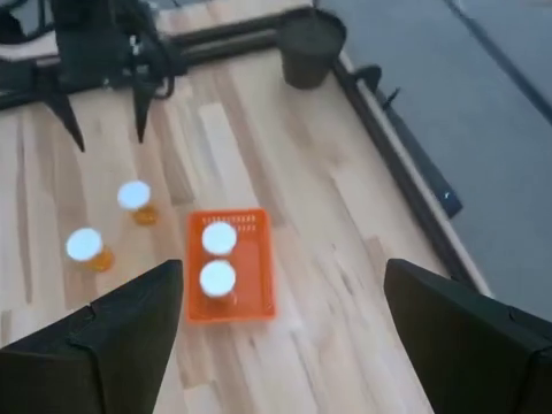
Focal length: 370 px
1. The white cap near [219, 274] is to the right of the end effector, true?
Nope.
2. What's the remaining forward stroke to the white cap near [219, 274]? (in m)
Close to 0.316 m.
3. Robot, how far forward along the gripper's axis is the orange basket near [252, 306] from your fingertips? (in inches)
13.4 in along the approach axis.
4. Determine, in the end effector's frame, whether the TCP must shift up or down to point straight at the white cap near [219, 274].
Move down.
